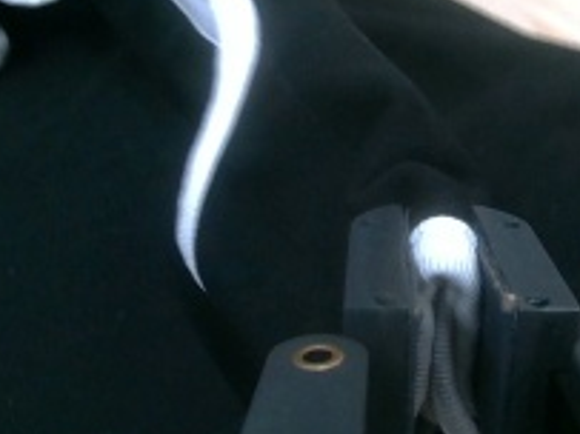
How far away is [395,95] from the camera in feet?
0.499

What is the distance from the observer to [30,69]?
0.215 m

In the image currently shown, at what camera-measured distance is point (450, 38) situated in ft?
0.633

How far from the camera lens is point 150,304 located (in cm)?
15.5

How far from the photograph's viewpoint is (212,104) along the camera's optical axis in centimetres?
18.3

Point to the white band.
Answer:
[444,255]

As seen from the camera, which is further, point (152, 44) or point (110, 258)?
point (152, 44)

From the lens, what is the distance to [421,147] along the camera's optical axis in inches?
5.47

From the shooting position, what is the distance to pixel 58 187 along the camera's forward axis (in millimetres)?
186

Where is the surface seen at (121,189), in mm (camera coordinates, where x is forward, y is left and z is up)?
(182, 46, 8)

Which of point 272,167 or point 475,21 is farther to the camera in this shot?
point 475,21

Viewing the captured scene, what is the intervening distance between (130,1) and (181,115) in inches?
1.62

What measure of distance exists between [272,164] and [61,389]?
0.070m

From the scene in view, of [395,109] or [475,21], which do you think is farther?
[475,21]

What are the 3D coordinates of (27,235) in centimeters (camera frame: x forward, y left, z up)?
(17.8, 7.0, -0.5)

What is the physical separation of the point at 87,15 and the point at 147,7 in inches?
1.22

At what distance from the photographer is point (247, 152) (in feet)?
0.544

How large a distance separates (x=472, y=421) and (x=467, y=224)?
0.103 ft
